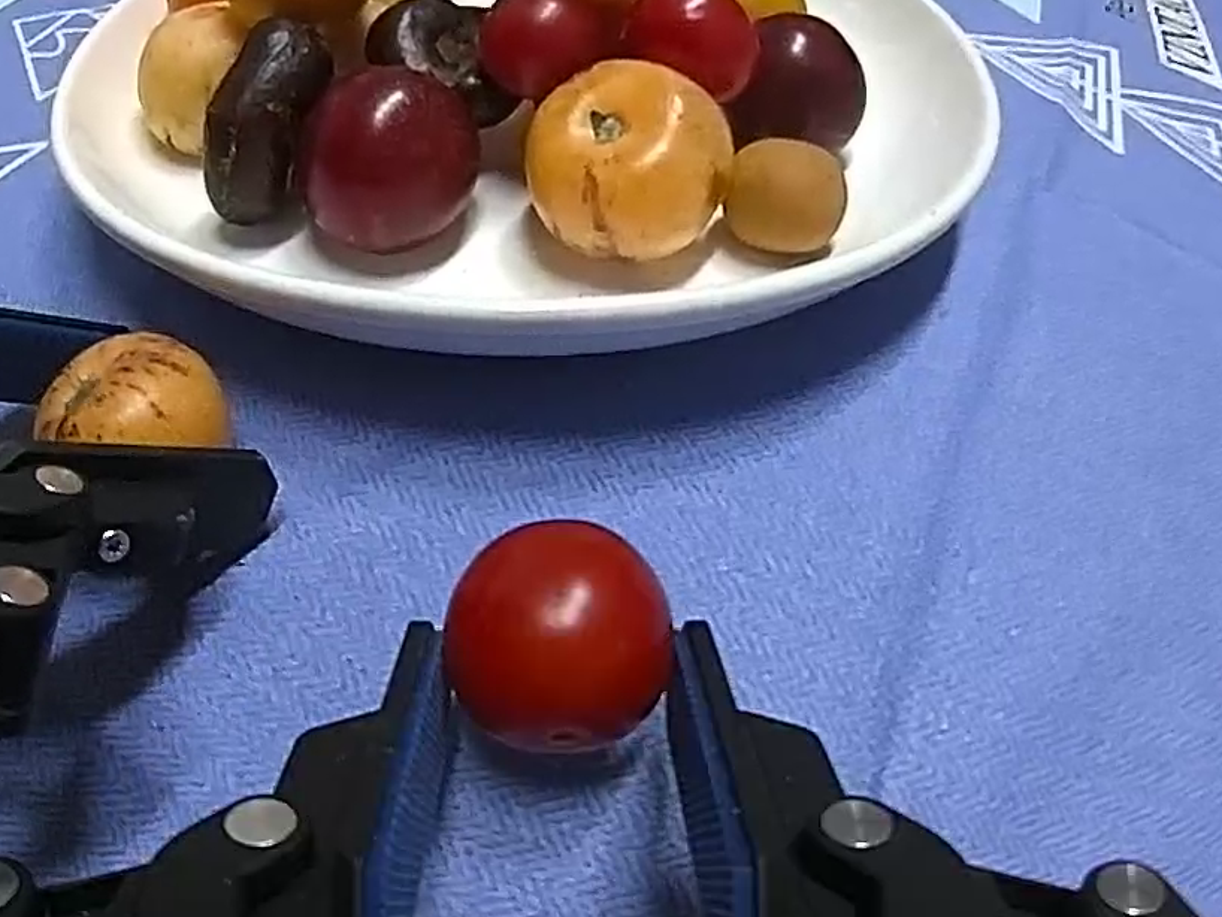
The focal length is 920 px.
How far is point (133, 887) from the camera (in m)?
0.07
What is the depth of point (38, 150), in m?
0.25
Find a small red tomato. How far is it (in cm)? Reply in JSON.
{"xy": [554, 625], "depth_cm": 10.7}
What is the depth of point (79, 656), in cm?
14.4
